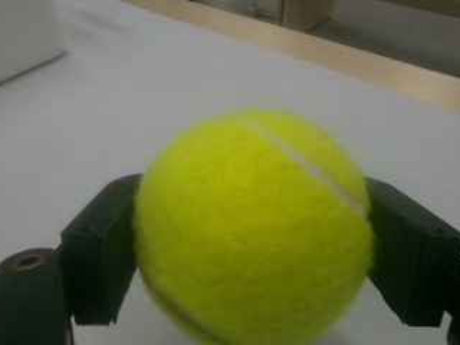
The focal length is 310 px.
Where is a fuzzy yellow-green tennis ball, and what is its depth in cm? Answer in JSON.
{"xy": [253, 235], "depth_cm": 6.6}
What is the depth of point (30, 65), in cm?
28.3
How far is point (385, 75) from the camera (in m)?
0.310
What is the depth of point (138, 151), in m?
0.215
